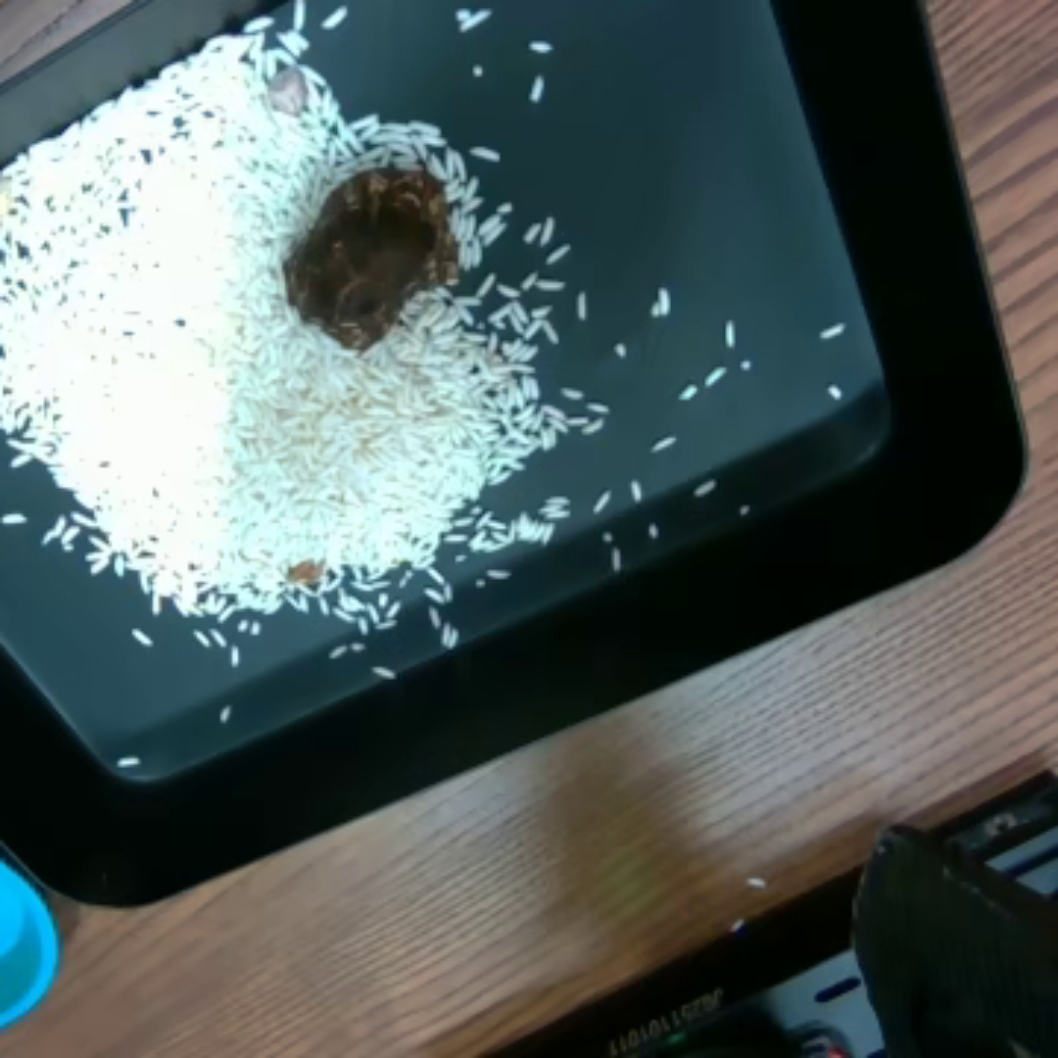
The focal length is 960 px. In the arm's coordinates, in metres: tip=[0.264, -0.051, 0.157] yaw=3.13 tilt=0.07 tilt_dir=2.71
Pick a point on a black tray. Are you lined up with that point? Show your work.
Black tray: pixel (871, 474)
Going straight down, the gripper lands at: (360, 387)
Error right in the picture ≈ 0.136 m
Error up in the picture ≈ -0.027 m
Picture right, in the arm's axes = (cos(yaw), sin(yaw)) = (cos(3.13), sin(3.13)) = (-1.000, 0.012)
Picture up, in the arm's axes = (-sin(yaw), cos(yaw)) = (-0.012, -1.000)
Move = error right × picture right + error up × picture up = 0.136 × (-1.000, 0.012) + (-0.027) × (-0.012, -1.000) = (-0.136, 0.029) m
New position = tip + move = (0.264, -0.051) + (-0.136, 0.029) = (0.128, -0.022) m
Length of the move = √((-0.136)² + 0.029²) = 0.139 m
Lined up (within 0.02 m)? 0.139 ≥ 0.02, so no
